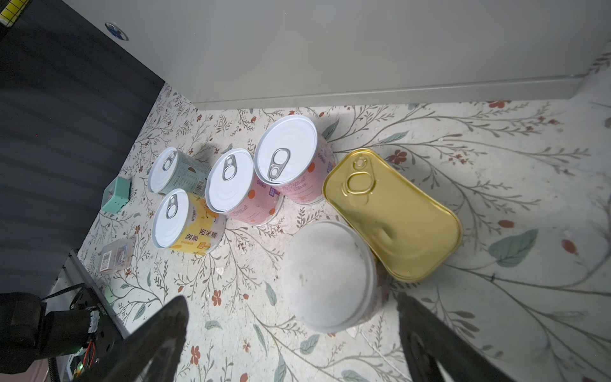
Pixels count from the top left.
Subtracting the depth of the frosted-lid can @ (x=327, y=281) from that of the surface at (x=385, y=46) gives 0.045 m.
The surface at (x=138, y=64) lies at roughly 0.645 m from the camera.
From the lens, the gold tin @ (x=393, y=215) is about 0.155 m away.
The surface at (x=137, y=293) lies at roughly 0.361 m from the camera.
